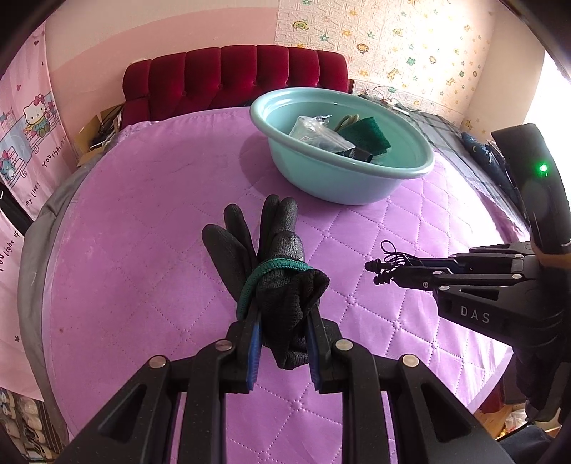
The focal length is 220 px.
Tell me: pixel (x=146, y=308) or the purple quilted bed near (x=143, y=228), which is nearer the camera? Pixel (x=146, y=308).
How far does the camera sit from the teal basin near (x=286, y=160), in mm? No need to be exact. 251 millimetres.
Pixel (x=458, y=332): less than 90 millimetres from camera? No.
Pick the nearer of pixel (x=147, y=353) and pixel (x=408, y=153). Pixel (x=147, y=353).
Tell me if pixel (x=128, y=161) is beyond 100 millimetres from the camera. Yes.
